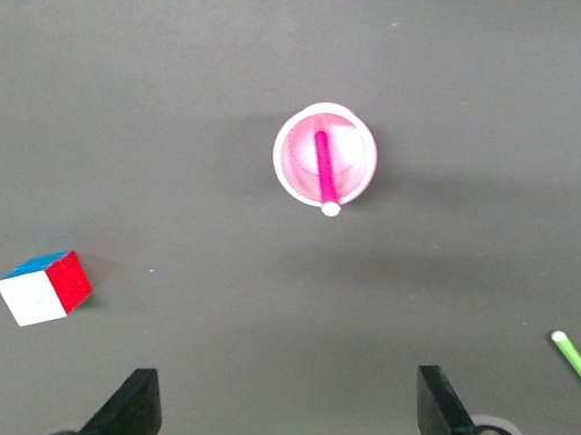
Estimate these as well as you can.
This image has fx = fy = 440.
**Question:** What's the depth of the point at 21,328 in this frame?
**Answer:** 60.0 cm.

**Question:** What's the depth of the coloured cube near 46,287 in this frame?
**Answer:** 50.6 cm.

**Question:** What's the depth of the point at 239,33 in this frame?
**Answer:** 46.0 cm.

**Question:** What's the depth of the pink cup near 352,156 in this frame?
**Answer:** 48.3 cm.

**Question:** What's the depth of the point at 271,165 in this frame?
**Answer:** 50.1 cm.

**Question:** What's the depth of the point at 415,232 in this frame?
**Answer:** 51.0 cm.

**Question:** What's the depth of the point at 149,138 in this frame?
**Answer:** 50.4 cm.

